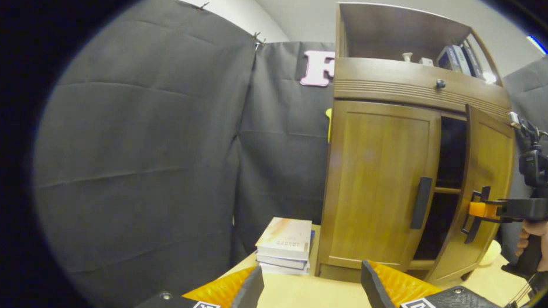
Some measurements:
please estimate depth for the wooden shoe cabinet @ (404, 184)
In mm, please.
388 mm
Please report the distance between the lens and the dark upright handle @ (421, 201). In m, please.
0.338 m
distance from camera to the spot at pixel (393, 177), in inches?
15.9 in
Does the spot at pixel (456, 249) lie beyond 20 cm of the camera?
Yes
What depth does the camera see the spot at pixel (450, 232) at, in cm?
31.0 cm
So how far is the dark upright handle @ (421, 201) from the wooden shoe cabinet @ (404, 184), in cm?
7.2 cm
